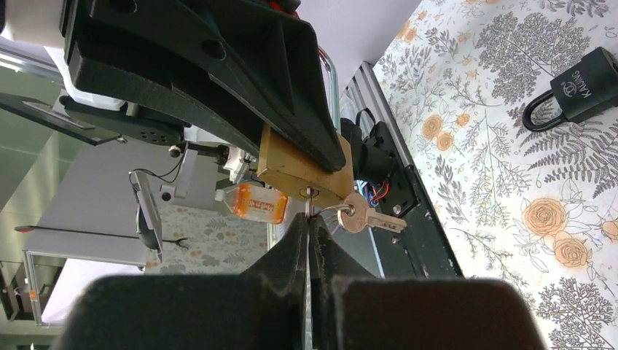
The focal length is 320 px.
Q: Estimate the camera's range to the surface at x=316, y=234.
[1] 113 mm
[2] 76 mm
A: [1] 113 mm
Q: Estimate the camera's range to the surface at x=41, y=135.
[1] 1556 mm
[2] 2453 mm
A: [2] 2453 mm
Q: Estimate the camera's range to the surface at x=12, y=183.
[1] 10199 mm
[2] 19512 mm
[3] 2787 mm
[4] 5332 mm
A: [3] 2787 mm
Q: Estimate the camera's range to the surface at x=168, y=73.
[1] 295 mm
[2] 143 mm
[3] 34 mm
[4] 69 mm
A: [2] 143 mm
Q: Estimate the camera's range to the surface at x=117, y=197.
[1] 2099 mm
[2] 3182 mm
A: [1] 2099 mm
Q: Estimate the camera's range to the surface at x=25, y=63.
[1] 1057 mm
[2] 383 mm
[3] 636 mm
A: [3] 636 mm
